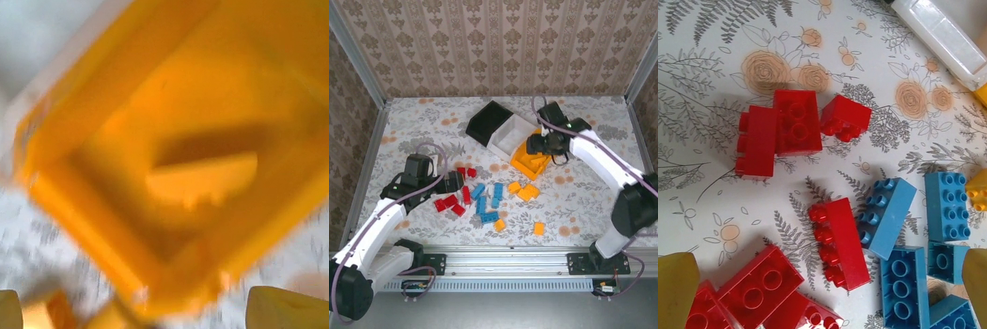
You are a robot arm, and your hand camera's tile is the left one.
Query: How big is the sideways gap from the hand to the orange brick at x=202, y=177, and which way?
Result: 4.1 centimeters right
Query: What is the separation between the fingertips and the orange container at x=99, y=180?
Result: approximately 16.0 centimeters
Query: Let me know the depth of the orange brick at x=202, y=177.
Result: approximately 20.6 centimeters
